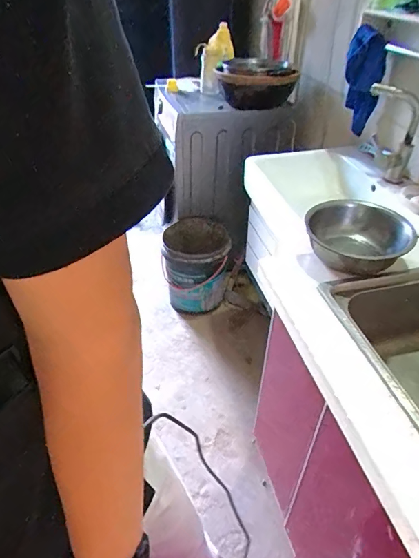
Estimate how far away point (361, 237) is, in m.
0.860
